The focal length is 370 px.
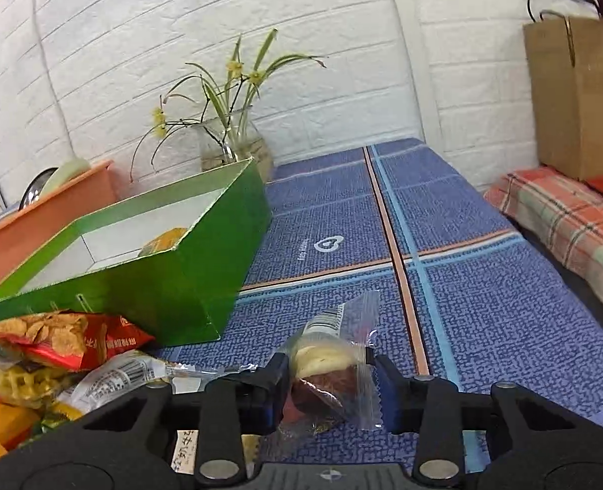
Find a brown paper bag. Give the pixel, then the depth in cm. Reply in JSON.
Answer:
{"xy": [602, 99], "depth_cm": 37.8}

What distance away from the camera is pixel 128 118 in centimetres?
62.6

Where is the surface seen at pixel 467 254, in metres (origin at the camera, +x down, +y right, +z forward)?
(0.005, 0.114, 0.240)

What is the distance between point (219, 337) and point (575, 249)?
0.40 metres

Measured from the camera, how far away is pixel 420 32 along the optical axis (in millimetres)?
512

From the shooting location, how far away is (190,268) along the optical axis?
8.65 inches

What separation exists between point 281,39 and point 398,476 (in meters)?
0.62

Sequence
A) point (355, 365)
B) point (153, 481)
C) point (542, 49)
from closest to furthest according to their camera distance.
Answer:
point (153, 481) < point (355, 365) < point (542, 49)

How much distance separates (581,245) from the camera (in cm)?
34.4

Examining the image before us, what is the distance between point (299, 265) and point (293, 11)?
1.501 ft

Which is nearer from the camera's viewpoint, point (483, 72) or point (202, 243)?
point (202, 243)

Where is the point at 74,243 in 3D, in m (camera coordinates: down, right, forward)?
(-0.007, -0.308, 0.439)

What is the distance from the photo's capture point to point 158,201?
0.42m

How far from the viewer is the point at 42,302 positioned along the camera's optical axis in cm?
24.2

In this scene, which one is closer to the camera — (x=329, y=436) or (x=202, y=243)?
(x=329, y=436)

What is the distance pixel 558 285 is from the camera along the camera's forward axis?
0.18 m

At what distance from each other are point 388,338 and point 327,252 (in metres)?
0.12

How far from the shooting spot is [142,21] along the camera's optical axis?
541mm
